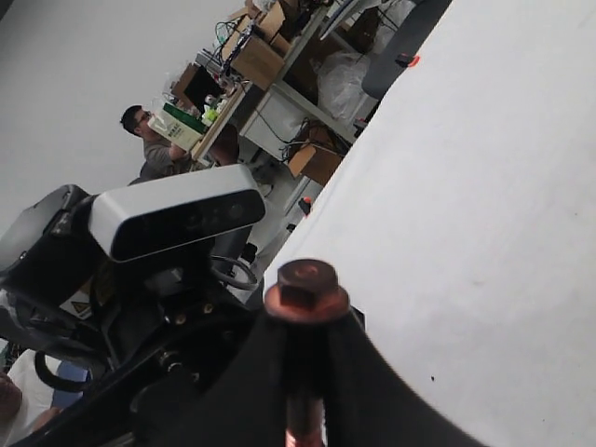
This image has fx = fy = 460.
**Question:** Which one is farther, camera-wise: the point at (136, 298) or the point at (399, 117)? Answer in a sentence.
**Answer:** The point at (399, 117) is farther.

**Question:** Measure how far the point at (92, 20) and the point at (399, 117) are from each other. Tell me briefly.
**Answer:** Estimated: 324.8 centimeters.

**Question:** What is the depth value of the point at (470, 97)? Tell me briefly.
**Answer:** About 52.3 centimeters from the camera.

